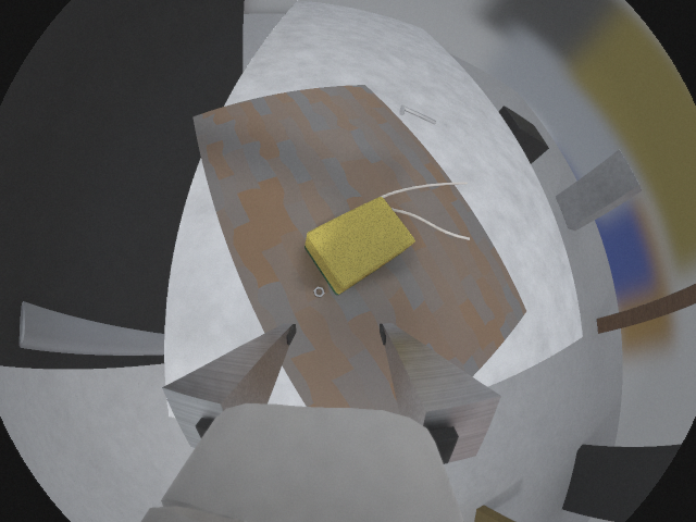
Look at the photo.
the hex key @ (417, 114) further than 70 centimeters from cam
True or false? false
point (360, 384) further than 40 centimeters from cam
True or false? false
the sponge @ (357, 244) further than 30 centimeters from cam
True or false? false
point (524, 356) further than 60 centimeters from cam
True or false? false
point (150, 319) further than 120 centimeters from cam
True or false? false
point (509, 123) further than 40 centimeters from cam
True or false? true
